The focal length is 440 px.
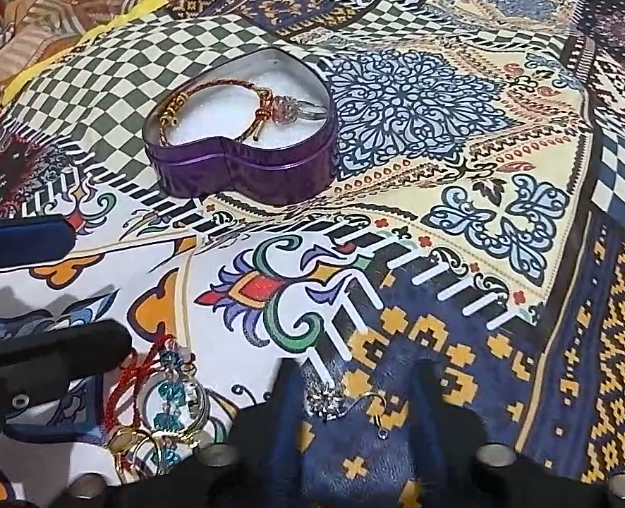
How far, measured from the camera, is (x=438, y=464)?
0.253ft

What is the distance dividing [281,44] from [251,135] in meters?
0.135

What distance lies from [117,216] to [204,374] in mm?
126

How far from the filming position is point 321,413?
0.119 m

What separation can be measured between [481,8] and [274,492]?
0.524m

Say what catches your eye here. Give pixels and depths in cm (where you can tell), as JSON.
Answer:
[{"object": "purple heart-shaped tin", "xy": [251, 164], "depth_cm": 19.3}, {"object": "ring", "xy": [293, 109]}]

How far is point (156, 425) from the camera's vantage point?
115 millimetres

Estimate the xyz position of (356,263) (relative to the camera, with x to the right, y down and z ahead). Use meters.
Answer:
(0.015, 0.003, 0.146)

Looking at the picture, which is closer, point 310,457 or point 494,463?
point 494,463

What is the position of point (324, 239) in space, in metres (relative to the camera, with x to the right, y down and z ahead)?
(0.004, -0.005, 0.155)

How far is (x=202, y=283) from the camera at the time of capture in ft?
0.482

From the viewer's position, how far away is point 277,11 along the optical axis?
37.8 centimetres

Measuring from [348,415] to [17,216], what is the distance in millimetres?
206

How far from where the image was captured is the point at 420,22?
393 mm

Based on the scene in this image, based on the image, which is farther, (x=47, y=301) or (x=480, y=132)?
(x=480, y=132)

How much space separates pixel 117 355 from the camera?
0.114 metres

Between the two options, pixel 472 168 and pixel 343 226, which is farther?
pixel 472 168

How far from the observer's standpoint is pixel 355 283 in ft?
0.467
